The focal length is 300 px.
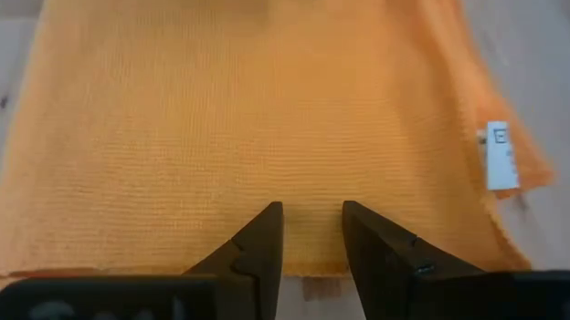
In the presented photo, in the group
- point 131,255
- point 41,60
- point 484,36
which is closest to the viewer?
point 131,255

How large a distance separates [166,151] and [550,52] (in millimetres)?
202

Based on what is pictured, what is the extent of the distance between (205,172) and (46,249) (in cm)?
5.9

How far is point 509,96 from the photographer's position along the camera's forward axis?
14.7 centimetres

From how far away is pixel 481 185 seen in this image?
12.2 centimetres

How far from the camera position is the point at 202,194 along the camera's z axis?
0.112 m

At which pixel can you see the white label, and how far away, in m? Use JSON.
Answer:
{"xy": [501, 160], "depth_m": 0.124}

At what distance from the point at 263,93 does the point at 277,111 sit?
11 millimetres

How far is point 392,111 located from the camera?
0.134 m

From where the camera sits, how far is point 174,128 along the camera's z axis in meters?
0.121

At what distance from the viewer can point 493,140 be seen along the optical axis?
0.127 m

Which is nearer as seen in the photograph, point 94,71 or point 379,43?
point 94,71

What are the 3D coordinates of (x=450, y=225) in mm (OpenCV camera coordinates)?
(65, 26, 116)

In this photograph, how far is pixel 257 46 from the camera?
138mm

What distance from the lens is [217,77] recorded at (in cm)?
13.1

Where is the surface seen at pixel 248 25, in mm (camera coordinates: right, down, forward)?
(-18, -64, 141)

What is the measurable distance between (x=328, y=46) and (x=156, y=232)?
0.364 feet

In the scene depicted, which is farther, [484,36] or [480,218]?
[484,36]
